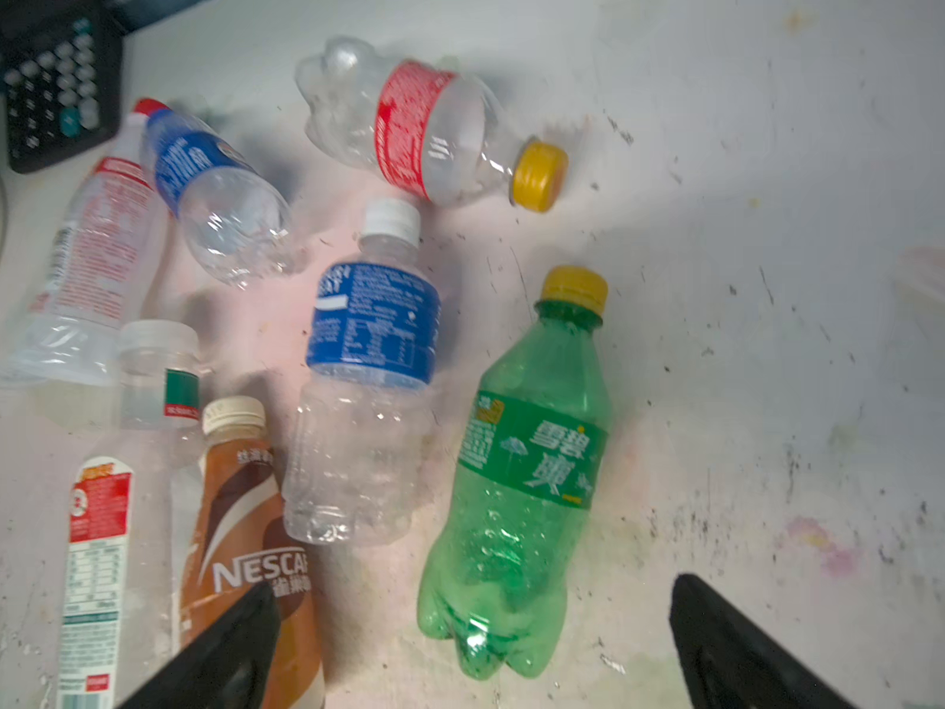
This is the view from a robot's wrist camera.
(1) Judging by the picture, is the brown bottle at pixel [242, 552] right of the gripper or left of it?
Solution: left
(2) left or right: which way does the yellow cap at pixel [541, 166] go to reach the brown bottle at pixel [242, 552]?
Solution: left
(3) Would the gripper be moving toward the green bottle at pixel [494, 579] if it traveled left? True or false?
Solution: false
(4) As pictured, are the gripper fingers to the left or the right of the pocari sweat bottle at pixel [372, 348]?
Solution: right
(5) Would moving the gripper ahead by 2 in carry its fingertips past the pocari sweat bottle at pixel [372, 348]? True or false?
Solution: false
(6) Take the green bottle at pixel [494, 579] as the reference point: in the frame, is the yellow cap at pixel [541, 166] up or down from it?
Solution: up
(7) Using the yellow cap at pixel [541, 166] as the origin, is the brown bottle at pixel [242, 552] up or down along the image's vertical axis?
Solution: down
